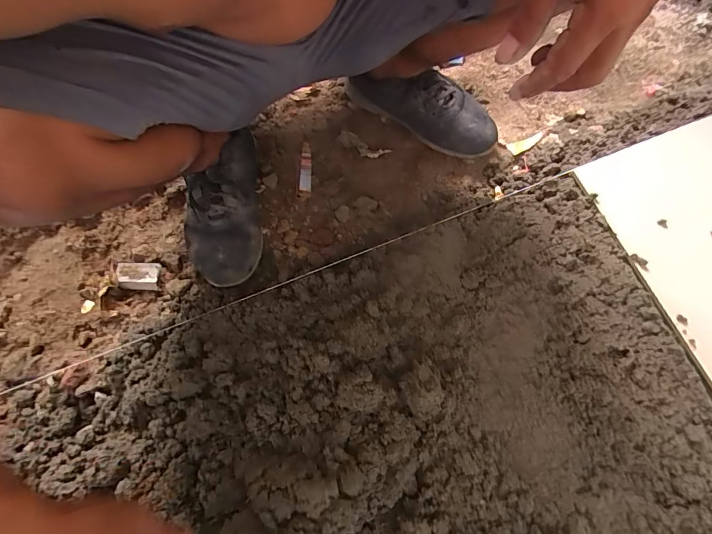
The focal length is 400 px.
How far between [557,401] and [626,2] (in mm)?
402

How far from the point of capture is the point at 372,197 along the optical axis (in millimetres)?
597

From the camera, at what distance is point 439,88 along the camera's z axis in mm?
576

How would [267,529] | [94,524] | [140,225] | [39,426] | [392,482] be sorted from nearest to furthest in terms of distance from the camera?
[94,524] → [267,529] → [392,482] → [39,426] → [140,225]

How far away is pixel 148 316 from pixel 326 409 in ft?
0.944

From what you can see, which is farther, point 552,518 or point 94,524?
point 552,518

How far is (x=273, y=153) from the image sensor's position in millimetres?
631

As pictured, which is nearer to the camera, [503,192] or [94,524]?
[94,524]

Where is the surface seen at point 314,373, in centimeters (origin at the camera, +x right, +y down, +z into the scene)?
(-4.8, 12.4, 46.1)

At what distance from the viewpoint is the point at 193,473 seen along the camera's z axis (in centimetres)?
44.2

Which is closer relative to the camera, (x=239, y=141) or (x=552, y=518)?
(x=552, y=518)

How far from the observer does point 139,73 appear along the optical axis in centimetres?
27.7

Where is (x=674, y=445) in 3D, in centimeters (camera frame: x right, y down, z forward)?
(36.3, 20.4, 45.2)

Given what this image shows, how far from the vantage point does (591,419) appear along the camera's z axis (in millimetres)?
461

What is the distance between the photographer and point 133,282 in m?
0.569

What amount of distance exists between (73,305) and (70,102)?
43.6 centimetres

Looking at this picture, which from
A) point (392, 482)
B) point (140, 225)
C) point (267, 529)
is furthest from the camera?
point (140, 225)

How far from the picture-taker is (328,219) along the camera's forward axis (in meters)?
0.585

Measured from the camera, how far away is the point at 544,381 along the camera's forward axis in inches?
18.67

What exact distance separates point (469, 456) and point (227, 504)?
26.0 centimetres

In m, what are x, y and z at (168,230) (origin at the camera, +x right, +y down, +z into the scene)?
(-0.283, -0.055, 0.598)

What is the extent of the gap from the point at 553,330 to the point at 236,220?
0.436m

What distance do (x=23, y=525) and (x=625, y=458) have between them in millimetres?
554
